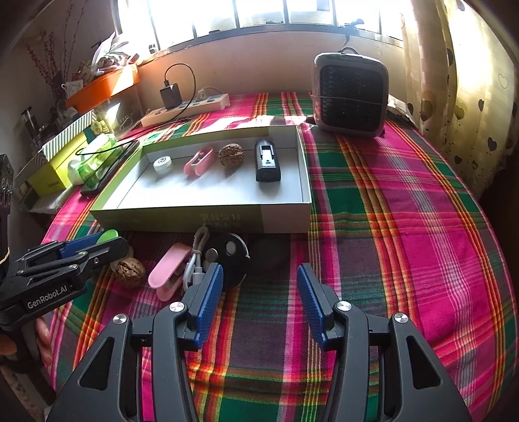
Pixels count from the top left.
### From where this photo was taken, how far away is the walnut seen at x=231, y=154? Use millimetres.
~228 millimetres

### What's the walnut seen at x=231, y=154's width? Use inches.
~1.2 inches

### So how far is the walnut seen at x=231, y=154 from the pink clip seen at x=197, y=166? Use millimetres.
~45 millimetres

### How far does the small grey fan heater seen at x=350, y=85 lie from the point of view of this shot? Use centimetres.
~21.4 centimetres

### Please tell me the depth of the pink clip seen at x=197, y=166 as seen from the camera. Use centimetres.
~23.2 centimetres

